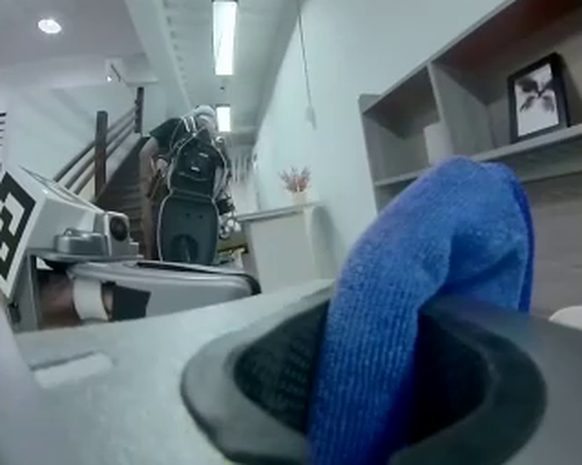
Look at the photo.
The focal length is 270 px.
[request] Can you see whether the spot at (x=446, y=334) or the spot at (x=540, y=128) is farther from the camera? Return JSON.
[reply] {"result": "spot at (x=540, y=128)"}
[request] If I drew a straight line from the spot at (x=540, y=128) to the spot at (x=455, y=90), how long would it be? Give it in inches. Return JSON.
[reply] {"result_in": 7.5}
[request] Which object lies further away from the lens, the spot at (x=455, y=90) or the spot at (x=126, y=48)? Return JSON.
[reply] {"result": "spot at (x=126, y=48)"}
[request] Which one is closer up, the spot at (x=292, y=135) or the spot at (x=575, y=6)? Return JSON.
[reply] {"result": "spot at (x=575, y=6)"}
